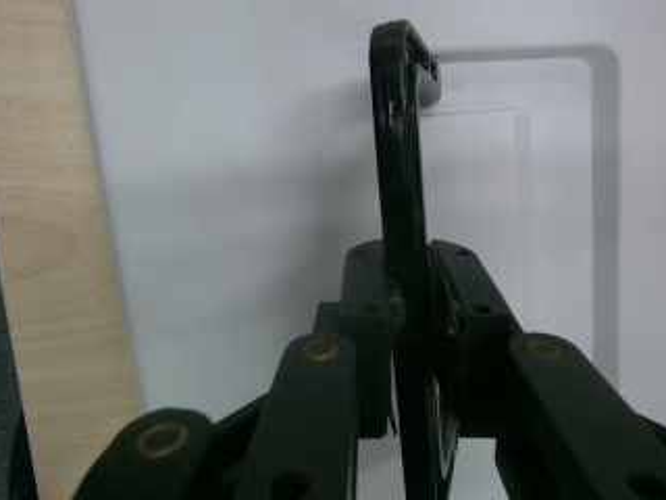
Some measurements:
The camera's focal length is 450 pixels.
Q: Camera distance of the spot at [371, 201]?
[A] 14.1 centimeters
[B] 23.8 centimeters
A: [A]
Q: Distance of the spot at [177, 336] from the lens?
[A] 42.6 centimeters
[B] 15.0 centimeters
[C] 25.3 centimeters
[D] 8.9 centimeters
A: [B]
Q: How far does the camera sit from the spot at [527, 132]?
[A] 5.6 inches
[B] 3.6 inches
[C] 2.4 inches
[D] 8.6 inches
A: [A]
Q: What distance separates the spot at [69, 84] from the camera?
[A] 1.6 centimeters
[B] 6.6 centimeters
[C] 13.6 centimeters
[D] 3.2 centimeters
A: [C]
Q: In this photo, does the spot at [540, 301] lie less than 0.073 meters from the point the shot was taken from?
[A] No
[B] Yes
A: [A]
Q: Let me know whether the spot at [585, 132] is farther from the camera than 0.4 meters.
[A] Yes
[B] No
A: [B]
